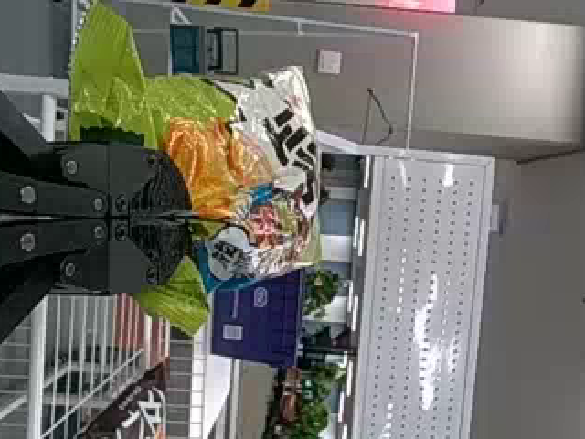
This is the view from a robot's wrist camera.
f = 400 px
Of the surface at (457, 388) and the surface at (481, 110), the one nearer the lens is the surface at (457, 388).
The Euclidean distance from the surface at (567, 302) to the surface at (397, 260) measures 7.3 ft.
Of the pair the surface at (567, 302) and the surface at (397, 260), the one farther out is the surface at (567, 302).
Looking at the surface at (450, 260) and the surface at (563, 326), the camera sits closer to the surface at (450, 260).
